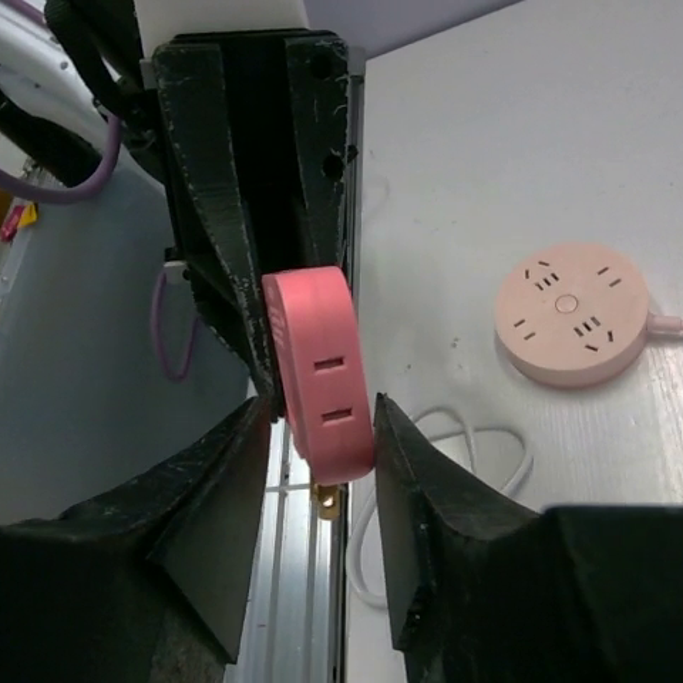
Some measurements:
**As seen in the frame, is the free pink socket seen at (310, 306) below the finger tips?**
no

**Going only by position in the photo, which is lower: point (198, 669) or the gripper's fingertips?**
point (198, 669)

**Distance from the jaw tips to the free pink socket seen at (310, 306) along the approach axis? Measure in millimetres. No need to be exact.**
9

